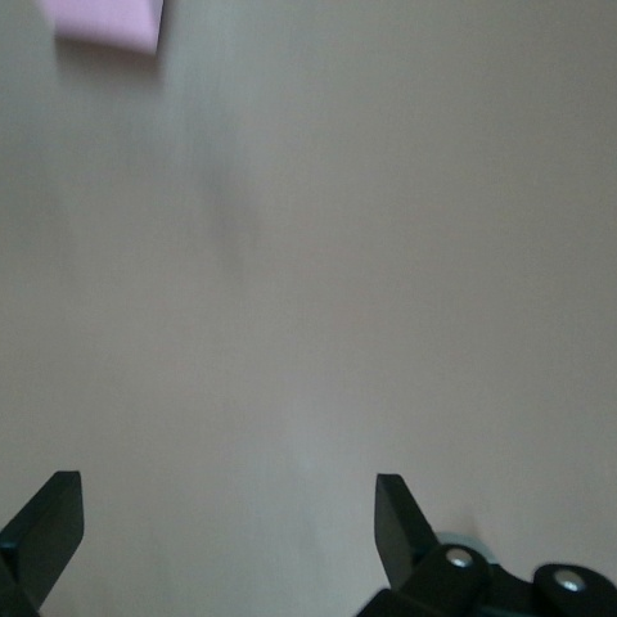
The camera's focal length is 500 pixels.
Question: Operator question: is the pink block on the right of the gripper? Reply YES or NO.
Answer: NO.

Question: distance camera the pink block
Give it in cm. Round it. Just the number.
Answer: 25

